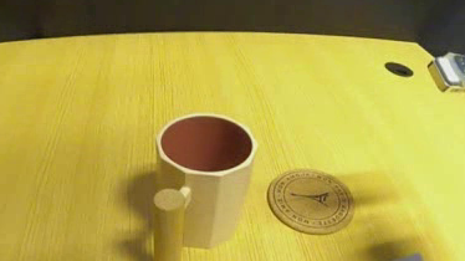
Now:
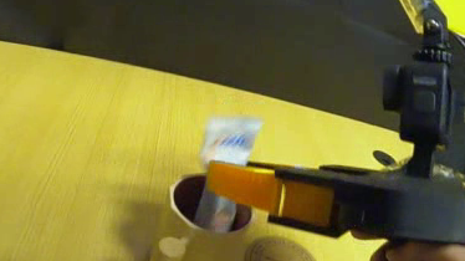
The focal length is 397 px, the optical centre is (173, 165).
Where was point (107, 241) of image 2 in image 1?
[116, 212]
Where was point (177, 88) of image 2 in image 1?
[164, 47]
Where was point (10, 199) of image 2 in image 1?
[13, 192]
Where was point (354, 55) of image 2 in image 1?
out of view
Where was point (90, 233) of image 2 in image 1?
[97, 208]
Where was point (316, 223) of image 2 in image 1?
moved
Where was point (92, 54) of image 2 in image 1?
[70, 33]
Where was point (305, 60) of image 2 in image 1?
out of view
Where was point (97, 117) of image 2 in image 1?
[87, 92]
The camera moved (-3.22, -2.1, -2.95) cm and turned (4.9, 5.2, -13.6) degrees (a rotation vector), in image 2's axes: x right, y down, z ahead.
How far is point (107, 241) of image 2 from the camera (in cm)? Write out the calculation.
Match in image 1: (116, 212)
Lens distortion: too large to triangulate
Depth by eye ≈ 38.1 cm
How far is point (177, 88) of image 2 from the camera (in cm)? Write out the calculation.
Match in image 1: (164, 47)
Lens distortion: too large to triangulate
Depth by eye ≈ 67.0 cm
